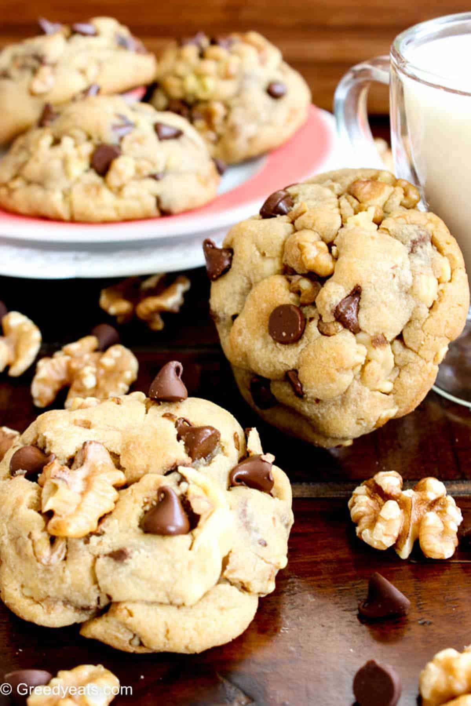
How long is it, the walnut piece @ (406, 516)? No need to be exact.
=> approximately 3 centimetres
Can you estimate how wide the walnut piece @ (406, 516) actually is? No need to be exact.
=> approximately 2 centimetres
Okay, the walnut piece @ (406, 516) versus the chocolate chip cookie @ (232, 92): which one's closer to the camera?
=> the walnut piece
Tell me the distance between the walnut piece @ (406, 516) and the glass mug handle @ (359, 111). No need to be exact.
=> approximately 18 centimetres
Roughly how far is the chocolate chip @ (383, 599) from the chocolate chip cookie @ (232, 92) in the actual scene? No need to be exact.
=> approximately 26 centimetres
